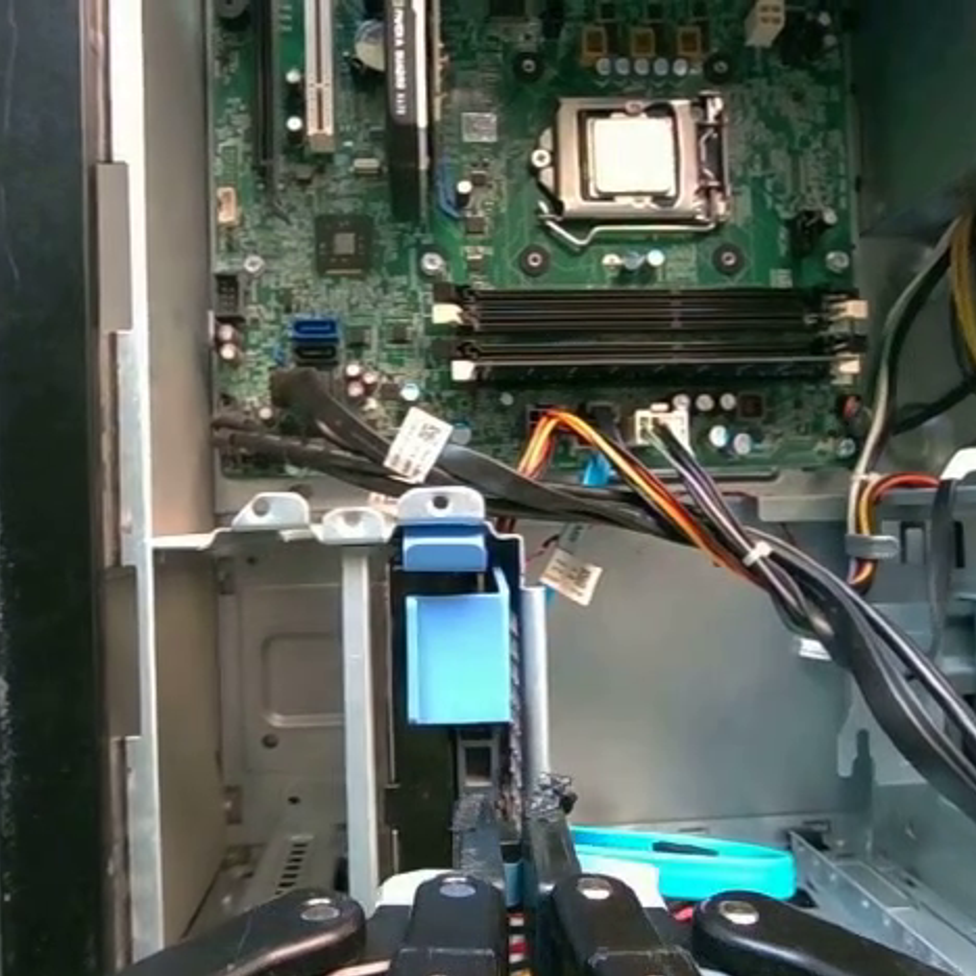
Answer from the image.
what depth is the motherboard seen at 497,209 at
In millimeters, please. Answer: 309 millimeters
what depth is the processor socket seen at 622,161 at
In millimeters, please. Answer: 307 millimeters
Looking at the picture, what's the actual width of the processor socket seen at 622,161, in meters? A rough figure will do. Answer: 0.05 meters
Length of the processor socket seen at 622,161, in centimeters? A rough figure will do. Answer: 7 centimeters
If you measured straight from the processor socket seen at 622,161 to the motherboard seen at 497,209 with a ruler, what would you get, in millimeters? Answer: 50 millimeters
